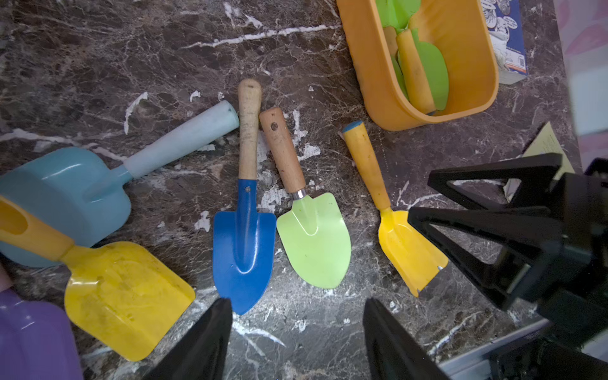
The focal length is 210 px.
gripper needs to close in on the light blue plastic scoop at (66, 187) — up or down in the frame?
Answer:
Up
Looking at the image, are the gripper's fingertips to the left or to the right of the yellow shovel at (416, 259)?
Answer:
Left
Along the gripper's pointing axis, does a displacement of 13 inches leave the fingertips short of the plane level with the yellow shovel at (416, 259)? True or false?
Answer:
False
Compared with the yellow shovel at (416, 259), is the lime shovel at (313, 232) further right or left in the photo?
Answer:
Left
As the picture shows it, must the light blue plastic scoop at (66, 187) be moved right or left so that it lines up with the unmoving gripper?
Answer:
Right
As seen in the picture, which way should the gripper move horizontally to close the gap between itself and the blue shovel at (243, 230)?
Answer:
Left
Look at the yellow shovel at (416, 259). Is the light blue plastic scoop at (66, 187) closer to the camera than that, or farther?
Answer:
Closer
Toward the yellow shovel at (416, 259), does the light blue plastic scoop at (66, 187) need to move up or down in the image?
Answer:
Down
